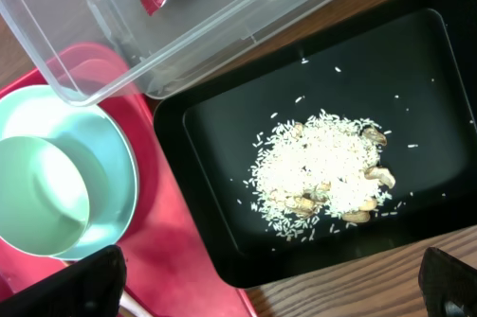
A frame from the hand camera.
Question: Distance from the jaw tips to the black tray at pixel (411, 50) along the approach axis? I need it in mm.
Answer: Roughly 200 mm ahead of the tips.

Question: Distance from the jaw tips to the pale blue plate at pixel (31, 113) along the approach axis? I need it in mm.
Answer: Roughly 228 mm ahead of the tips.

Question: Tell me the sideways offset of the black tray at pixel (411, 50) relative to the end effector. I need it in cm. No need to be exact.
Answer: For the black tray at pixel (411, 50): 12 cm right.

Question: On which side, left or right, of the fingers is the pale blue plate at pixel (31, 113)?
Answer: My answer: left.

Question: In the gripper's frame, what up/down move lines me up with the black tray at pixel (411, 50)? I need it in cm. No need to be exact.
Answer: The up/down offset of the black tray at pixel (411, 50) from the tool axis, in the gripper's frame, is 4 cm up.

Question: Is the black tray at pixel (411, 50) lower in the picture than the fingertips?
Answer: No.

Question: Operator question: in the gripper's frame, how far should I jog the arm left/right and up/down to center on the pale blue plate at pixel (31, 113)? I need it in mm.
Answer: The alignment correction needed for the pale blue plate at pixel (31, 113) in the gripper's frame is 250 mm left and 26 mm down.

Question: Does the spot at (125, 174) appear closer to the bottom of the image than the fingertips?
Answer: No.

